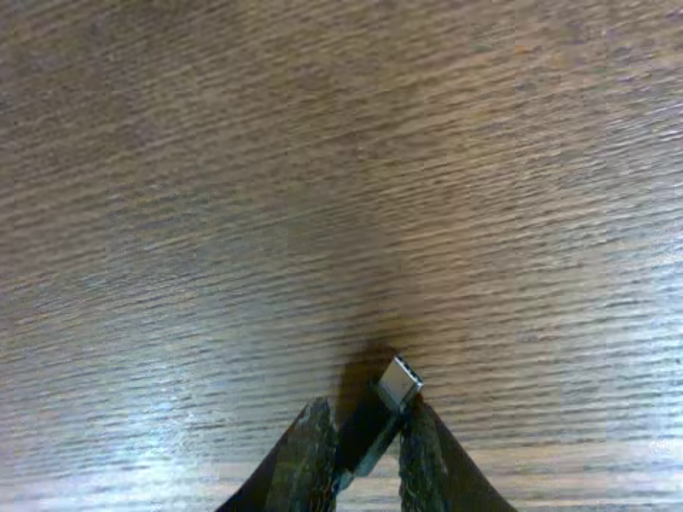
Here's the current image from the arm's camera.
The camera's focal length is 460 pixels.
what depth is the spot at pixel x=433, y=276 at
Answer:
3.5 inches
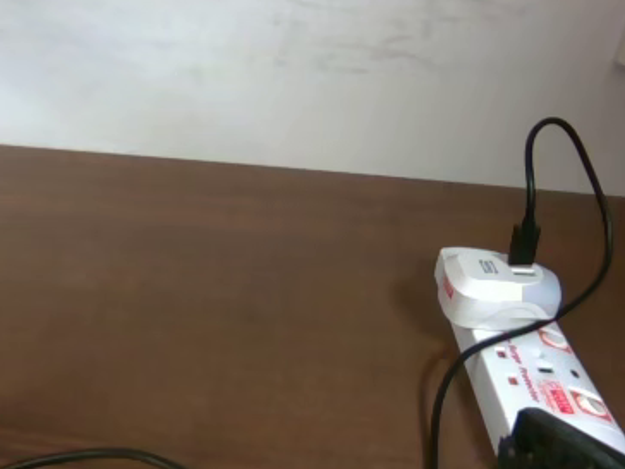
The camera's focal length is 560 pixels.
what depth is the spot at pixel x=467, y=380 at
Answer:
14.4 inches
